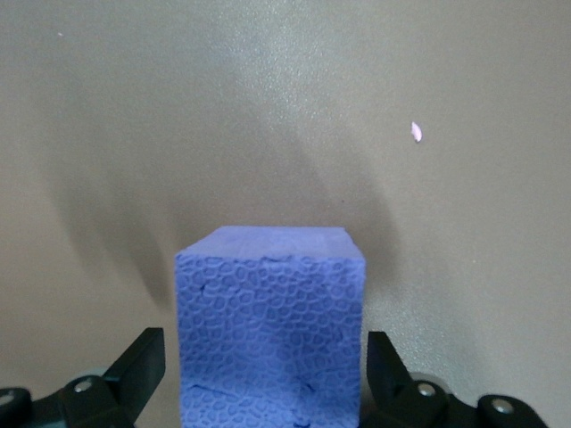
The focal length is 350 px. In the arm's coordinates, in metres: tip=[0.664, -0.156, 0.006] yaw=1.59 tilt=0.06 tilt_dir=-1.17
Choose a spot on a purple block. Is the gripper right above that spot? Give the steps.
Purple block: at (270, 325)
Where the gripper would land: (266, 348)
Gap right in the image ≈ 0.009 m
Gap up in the image ≈ 0.034 m
Image right, in the arm's axes = (cos(yaw), sin(yaw)) = (cos(1.59), sin(1.59)) = (-0.019, 1.000)
Image up, in the arm's axes = (-sin(yaw), cos(yaw)) = (-1.000, -0.019)
Move = gap right · image right + gap up · image up = 0.009 · (-0.019, 1.000) + 0.034 · (-1.000, -0.019) = (-0.034, 0.008) m
Target = tip + move = (0.664, -0.156) + (-0.034, 0.008) = (0.630, -0.148) m
Distance to move = √((-0.034)² + 0.008²) = 0.035 m
Lined up (within 0.02 m)? 0.035 ≥ 0.02, so no
